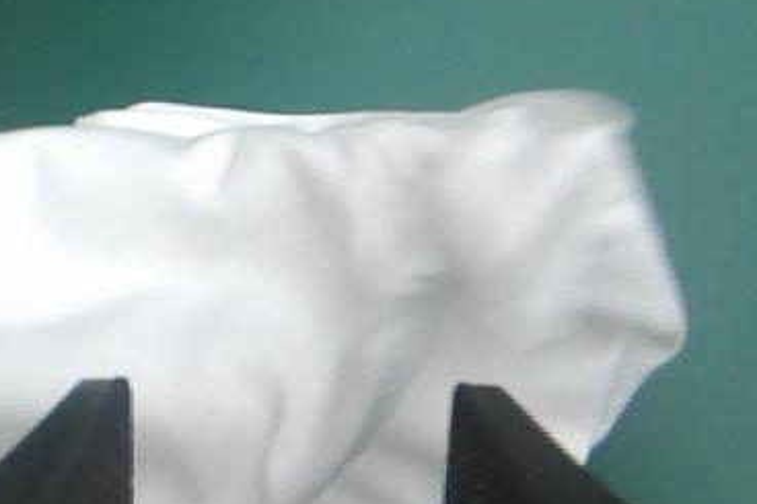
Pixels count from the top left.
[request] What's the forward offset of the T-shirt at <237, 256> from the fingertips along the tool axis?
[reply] Close to 71 millimeters.
